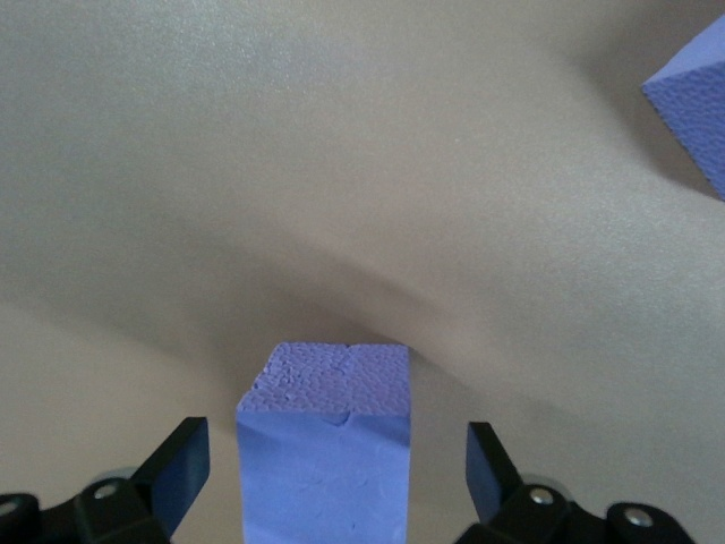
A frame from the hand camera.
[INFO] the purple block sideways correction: 0.3 cm left
